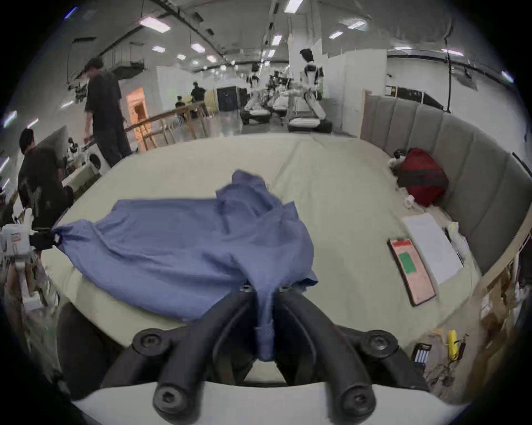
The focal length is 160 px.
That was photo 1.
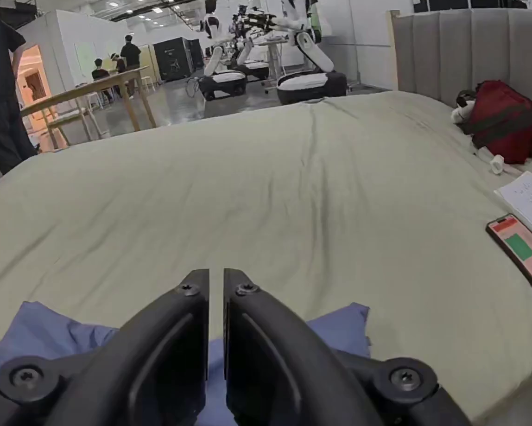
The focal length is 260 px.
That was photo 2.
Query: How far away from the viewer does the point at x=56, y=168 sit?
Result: 0.81 metres.
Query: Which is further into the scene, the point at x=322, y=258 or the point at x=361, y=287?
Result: The point at x=322, y=258.
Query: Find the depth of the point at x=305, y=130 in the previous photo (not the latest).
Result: 2.10 metres.
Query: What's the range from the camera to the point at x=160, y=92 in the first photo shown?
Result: 4.07 metres.
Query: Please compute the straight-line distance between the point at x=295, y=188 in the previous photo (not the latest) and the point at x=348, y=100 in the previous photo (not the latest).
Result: 3.02 metres.
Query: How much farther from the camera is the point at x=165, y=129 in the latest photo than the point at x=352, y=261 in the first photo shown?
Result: 0.74 metres.
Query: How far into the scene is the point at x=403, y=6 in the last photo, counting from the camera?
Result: 1.79 metres.
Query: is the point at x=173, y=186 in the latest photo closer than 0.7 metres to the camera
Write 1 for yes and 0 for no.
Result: 1
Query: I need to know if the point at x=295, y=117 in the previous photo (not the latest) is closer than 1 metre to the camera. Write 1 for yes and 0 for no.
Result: 0
